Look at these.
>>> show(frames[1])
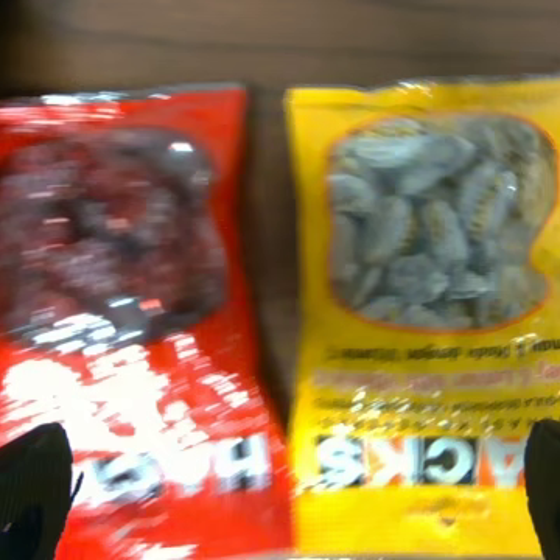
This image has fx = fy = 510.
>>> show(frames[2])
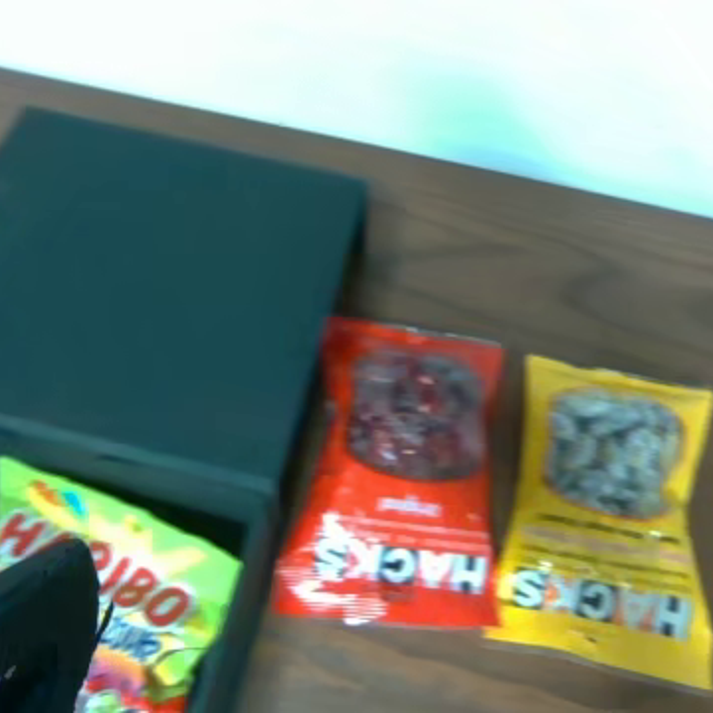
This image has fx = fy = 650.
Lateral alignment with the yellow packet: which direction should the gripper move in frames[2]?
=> Right.
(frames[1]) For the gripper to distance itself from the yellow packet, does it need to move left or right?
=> Left.
